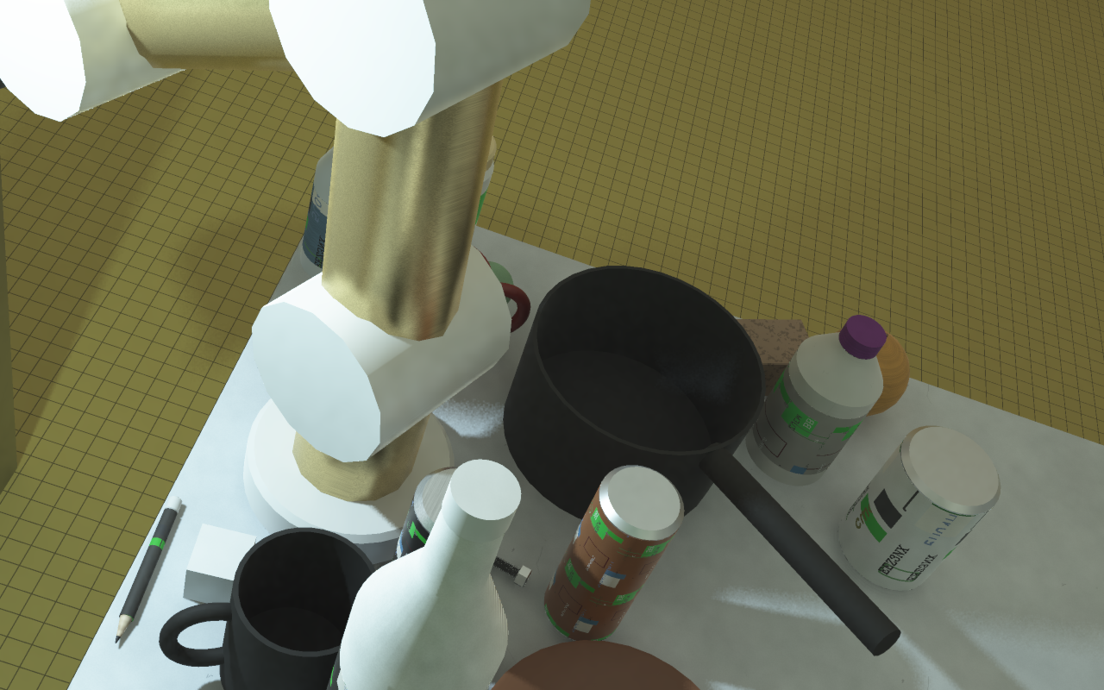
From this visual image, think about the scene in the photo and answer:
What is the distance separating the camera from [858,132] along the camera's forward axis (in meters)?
2.41

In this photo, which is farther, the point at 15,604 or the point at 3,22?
the point at 15,604

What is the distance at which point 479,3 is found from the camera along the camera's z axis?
22.26 inches

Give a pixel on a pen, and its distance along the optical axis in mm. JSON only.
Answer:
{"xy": [148, 565], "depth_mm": 795}

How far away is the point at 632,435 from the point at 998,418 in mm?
341

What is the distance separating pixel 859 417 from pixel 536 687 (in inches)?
12.13

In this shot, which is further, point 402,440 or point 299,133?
point 299,133

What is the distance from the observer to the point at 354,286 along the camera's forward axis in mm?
700

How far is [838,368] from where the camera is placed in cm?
91.3

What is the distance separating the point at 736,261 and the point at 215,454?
1.33 meters

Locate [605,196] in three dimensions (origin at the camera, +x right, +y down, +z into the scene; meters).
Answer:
(0.087, -0.239, 2.097)

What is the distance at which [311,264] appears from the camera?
0.99 meters

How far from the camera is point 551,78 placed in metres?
2.26

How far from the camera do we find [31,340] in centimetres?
162.1

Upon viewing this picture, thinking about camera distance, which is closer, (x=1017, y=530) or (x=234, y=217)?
(x=1017, y=530)

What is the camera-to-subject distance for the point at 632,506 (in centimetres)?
76.4

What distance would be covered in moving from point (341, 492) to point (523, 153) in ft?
4.42

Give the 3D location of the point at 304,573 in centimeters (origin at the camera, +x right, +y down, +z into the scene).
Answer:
(-14.8, 13.7, 77.9)

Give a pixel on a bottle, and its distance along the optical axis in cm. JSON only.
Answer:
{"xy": [818, 403], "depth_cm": 92.3}
